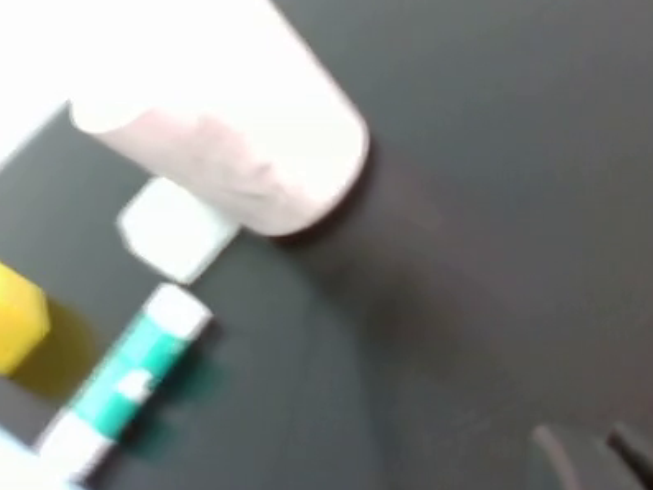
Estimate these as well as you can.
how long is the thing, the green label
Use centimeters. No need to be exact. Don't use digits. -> Four centimetres
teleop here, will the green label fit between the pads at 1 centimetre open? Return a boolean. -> False
